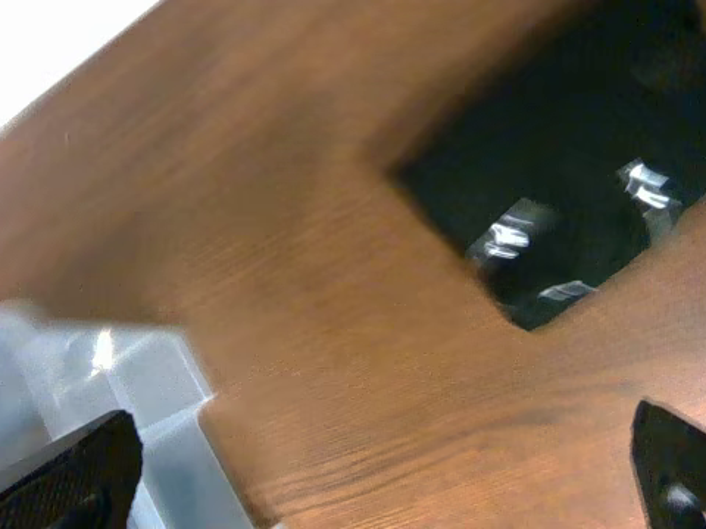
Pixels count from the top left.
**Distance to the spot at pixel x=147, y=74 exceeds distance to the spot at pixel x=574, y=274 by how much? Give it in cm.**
14.5

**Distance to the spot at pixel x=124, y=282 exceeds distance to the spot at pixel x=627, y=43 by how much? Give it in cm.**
15.8

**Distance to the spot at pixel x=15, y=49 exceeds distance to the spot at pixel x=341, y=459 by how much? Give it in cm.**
5.3

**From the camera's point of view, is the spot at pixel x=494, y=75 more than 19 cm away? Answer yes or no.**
Yes

